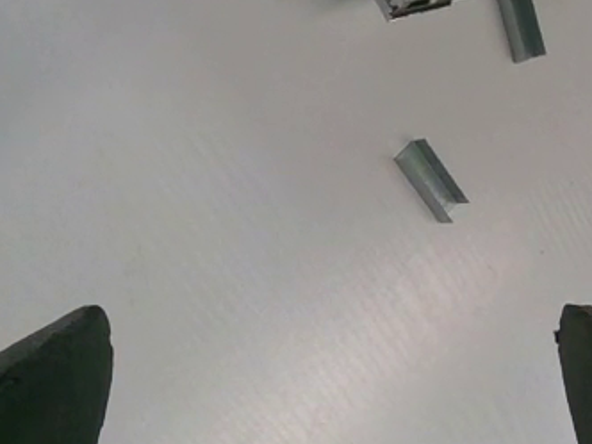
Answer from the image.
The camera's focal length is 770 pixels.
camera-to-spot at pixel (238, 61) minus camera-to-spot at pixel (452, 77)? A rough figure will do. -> That's about -0.04 meters.
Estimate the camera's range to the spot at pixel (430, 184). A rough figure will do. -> 0.31 meters, roughly.
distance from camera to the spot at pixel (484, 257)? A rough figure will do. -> 0.32 meters, roughly.
